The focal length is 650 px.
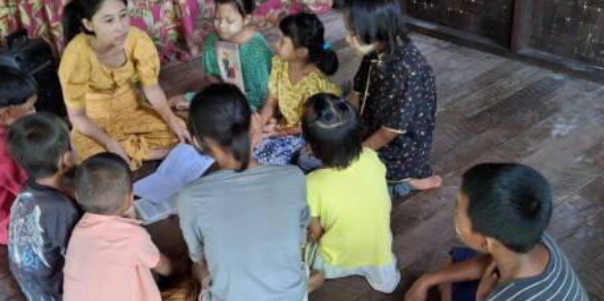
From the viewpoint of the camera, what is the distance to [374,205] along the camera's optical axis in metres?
1.78

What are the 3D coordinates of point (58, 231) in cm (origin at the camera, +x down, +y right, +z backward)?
(21, -64, -167)

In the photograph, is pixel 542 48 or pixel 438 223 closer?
pixel 438 223

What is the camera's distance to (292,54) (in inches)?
98.0

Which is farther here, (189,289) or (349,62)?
(349,62)

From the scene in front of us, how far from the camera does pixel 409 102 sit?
83.0 inches

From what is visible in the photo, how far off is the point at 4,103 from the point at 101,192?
0.68m

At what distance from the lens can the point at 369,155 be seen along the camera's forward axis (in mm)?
1801

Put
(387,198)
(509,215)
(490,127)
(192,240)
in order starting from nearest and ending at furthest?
(509,215), (192,240), (387,198), (490,127)

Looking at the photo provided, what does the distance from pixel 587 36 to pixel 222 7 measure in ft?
5.51

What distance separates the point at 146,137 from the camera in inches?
103

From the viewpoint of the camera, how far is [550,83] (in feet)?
10.1

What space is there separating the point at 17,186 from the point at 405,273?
124 centimetres

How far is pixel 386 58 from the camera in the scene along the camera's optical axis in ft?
6.95

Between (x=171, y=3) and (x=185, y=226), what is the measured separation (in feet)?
7.44

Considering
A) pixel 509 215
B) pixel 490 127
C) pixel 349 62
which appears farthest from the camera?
pixel 349 62

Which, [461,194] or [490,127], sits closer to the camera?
[461,194]

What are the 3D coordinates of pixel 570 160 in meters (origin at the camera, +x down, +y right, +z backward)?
(0.04, 1.01, -2.50)

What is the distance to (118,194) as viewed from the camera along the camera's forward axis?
4.99ft

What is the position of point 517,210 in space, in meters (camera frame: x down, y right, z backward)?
(0.11, 0.40, -1.22)

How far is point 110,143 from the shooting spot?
7.92 feet

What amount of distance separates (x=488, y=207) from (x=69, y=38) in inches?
74.0

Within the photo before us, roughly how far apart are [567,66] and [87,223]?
245 centimetres
